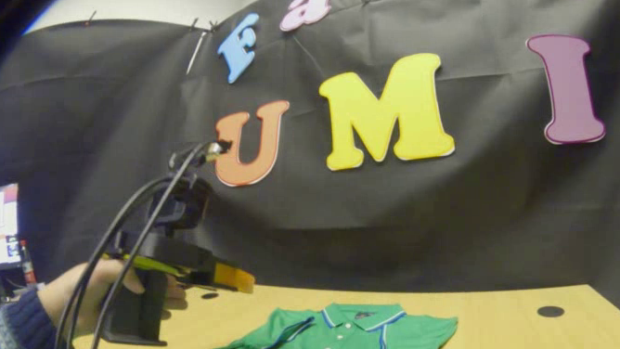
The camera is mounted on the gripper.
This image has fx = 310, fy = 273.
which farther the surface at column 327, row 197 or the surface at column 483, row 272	The surface at column 327, row 197
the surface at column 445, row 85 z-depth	61.9cm
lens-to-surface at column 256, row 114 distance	99.2cm
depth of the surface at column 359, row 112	75.4cm
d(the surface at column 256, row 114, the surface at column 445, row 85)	61.0cm
